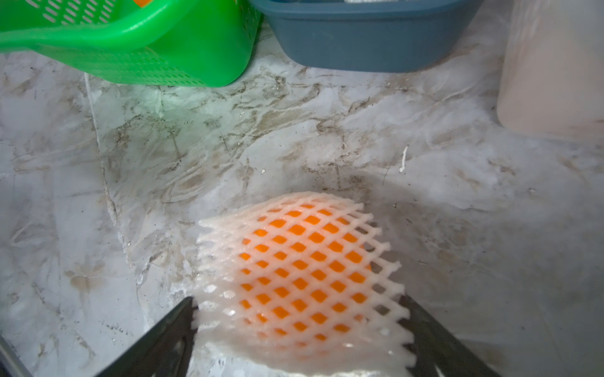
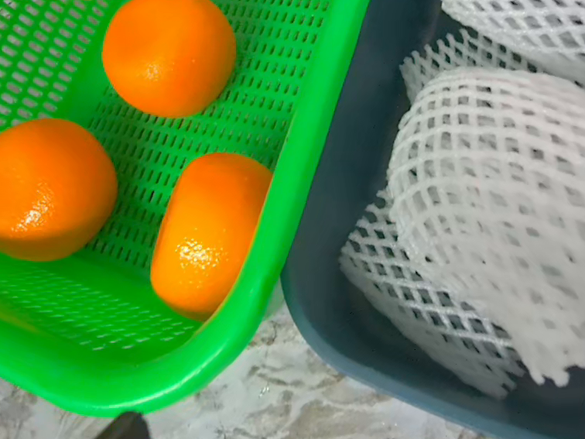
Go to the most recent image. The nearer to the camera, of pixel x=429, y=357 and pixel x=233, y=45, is pixel x=429, y=357.
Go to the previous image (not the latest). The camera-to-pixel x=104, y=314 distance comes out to 20.5 cm.
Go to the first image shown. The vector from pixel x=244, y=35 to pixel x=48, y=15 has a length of 21.7 cm.
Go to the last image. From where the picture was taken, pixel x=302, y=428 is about 27.3 cm away.
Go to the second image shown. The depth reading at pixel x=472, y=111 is 18.1 cm.
